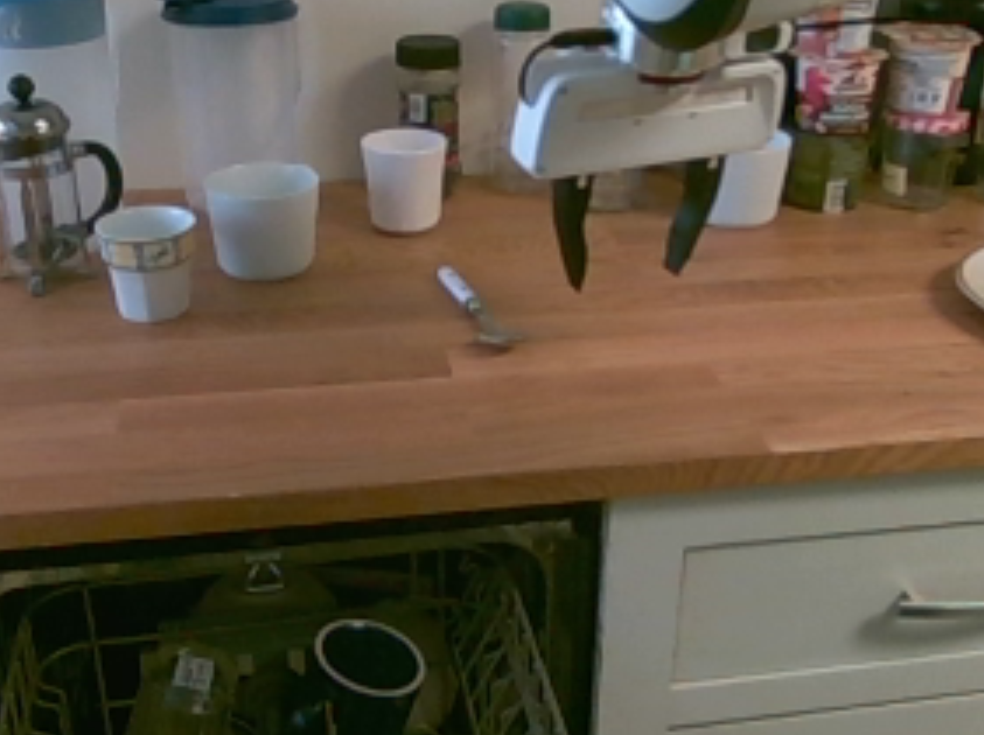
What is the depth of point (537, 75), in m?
0.908
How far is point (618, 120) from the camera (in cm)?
93.5
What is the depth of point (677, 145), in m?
0.966
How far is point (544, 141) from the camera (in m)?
0.919
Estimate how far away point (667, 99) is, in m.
0.946
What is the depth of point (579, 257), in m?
0.991
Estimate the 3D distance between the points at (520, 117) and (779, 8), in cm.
20.4
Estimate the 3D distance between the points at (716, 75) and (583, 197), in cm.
12.0
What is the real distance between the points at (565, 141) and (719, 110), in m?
0.120
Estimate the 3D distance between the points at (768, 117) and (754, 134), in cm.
1.5
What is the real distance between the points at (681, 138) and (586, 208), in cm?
8.0
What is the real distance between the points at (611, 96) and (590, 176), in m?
0.061
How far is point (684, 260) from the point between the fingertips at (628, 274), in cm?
4.3
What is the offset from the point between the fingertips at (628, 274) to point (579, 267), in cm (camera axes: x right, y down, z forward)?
-4.0, -0.3, -3.8
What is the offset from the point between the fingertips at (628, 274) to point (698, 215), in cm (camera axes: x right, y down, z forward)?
4.8, -4.2, -1.7
